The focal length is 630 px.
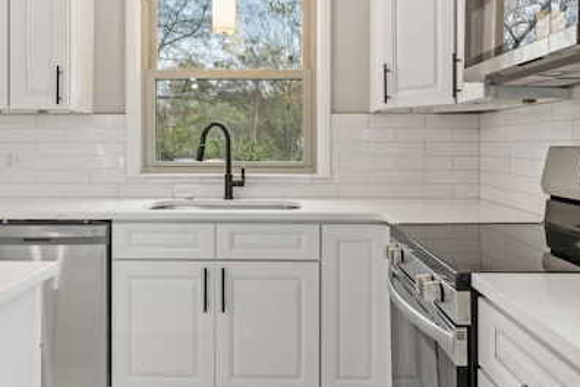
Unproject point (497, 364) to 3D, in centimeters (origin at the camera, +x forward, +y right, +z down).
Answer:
(135, 43, 35)

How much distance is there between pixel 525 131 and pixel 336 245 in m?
0.96

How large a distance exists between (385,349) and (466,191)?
3.42ft

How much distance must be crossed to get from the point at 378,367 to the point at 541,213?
93 cm

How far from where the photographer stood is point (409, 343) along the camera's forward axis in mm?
1935

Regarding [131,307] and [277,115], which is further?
[277,115]

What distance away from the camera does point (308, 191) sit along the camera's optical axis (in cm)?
336

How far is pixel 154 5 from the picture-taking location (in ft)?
11.2

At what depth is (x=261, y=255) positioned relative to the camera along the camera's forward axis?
2737mm

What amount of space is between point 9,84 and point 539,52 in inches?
95.4

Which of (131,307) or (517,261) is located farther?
(131,307)

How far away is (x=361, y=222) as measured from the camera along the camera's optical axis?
108 inches

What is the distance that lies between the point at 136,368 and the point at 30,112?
1384 millimetres

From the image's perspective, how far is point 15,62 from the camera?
2.97 metres

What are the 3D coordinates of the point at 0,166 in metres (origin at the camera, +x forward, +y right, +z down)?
(3.35, -1.55, -0.15)

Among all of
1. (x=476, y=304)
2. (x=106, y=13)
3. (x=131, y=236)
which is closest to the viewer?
(x=476, y=304)

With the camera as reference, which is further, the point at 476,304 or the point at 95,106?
the point at 95,106

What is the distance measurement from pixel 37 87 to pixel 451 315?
90.5 inches

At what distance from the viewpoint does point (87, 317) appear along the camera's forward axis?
2.74 m

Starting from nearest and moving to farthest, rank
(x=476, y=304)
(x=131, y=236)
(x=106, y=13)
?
(x=476, y=304), (x=131, y=236), (x=106, y=13)

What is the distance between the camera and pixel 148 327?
2758mm

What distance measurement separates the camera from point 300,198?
11.0 ft

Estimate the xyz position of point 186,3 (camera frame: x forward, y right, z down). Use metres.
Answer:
(3.42, -0.57, -1.05)
